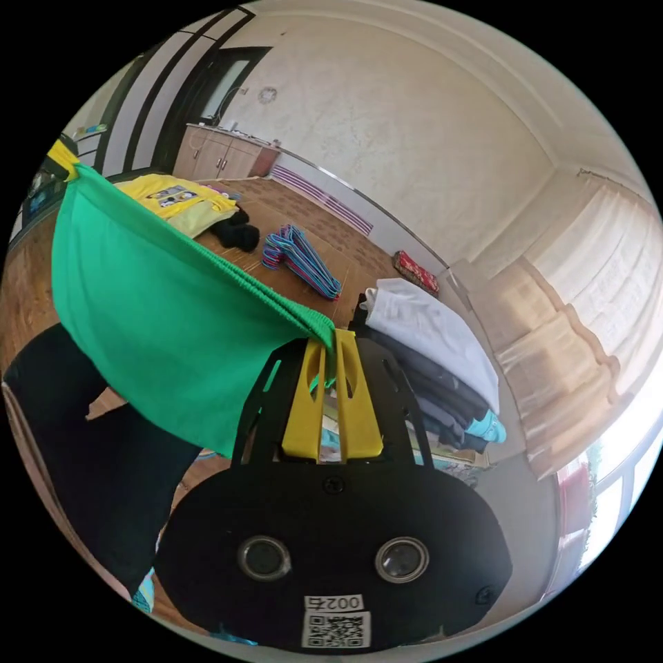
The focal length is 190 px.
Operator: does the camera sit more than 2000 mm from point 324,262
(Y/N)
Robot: N
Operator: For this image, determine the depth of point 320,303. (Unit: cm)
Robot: 79.2
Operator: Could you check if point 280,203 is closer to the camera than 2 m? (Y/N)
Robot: Y
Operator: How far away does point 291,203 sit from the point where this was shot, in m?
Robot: 1.500
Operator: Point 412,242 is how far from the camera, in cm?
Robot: 207.0
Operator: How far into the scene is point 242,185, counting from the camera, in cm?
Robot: 122.2
